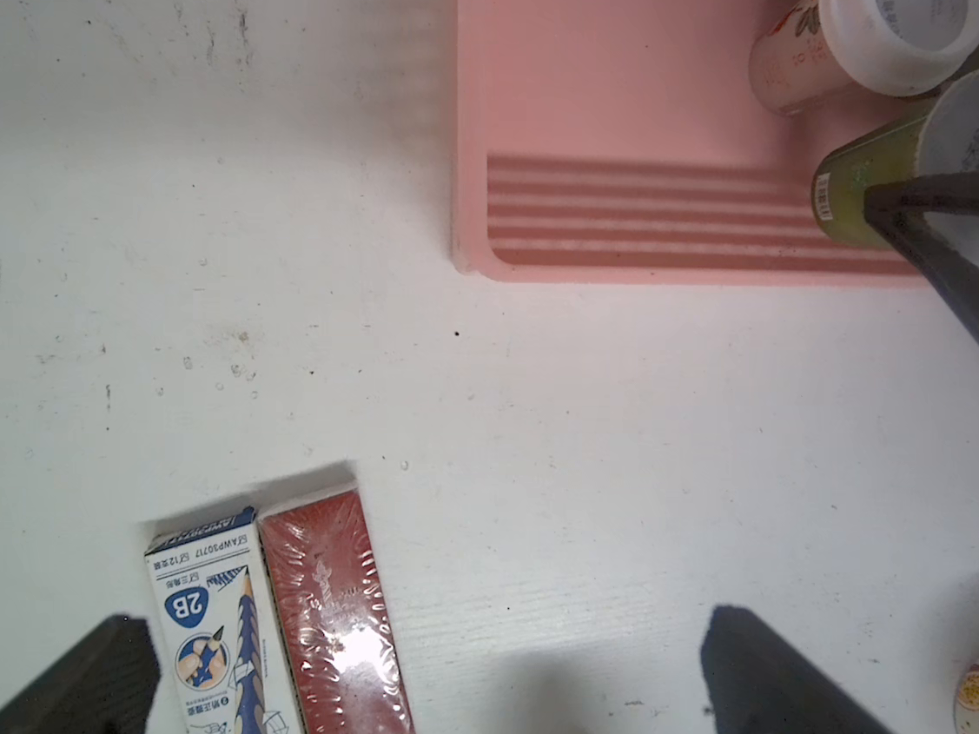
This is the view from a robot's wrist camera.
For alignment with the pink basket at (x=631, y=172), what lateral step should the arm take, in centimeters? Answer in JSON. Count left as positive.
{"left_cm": -10.6}
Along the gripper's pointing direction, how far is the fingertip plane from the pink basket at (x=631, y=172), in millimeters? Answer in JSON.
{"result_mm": 248}
